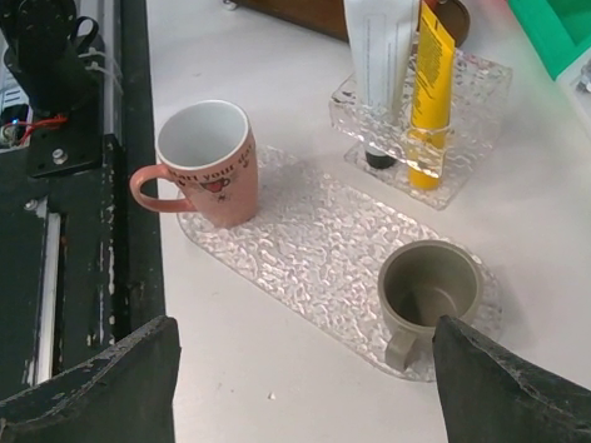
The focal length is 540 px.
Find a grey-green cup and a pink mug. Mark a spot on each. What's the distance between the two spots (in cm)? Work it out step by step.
Grey-green cup: at (431, 280), depth ~ 38.0 cm
Pink mug: at (207, 145), depth ~ 41.5 cm
Gap across the image ~ 19.4 cm
Depth gap = 41.5 - 38.0 = 3.5 cm
Straight-line distance = sqrt(gap across the image**2 + depth gap**2) = sqrt(19.4**2 + 3.5**2) = 19.7 cm
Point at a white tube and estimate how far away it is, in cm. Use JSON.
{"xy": [380, 5], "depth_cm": 34.3}
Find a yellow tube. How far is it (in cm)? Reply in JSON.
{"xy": [431, 108], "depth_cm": 37.1}
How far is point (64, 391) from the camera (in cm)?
9.1
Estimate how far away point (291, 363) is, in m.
0.39
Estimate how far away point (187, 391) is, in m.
0.39
